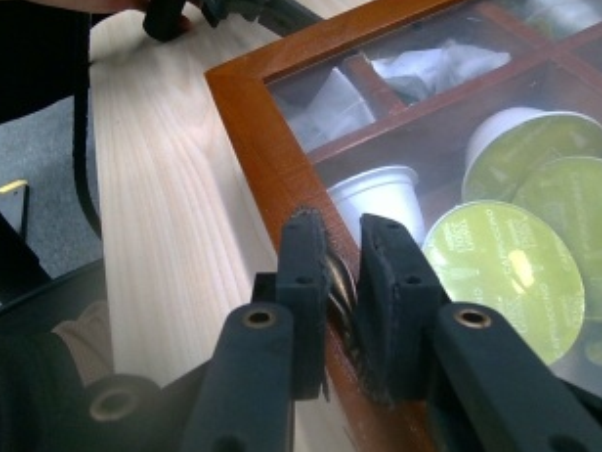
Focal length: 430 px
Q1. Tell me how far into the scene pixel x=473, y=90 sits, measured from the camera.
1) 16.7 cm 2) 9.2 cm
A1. 1) 16.7 cm

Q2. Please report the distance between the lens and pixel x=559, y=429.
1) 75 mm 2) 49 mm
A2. 2) 49 mm

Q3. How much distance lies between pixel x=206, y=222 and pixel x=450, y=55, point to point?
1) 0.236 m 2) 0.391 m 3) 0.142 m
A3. 3) 0.142 m

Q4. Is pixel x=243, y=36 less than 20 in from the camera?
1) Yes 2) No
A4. 1) Yes

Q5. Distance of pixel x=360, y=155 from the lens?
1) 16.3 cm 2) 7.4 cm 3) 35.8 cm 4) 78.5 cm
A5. 1) 16.3 cm

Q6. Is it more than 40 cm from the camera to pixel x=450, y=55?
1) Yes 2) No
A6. 2) No

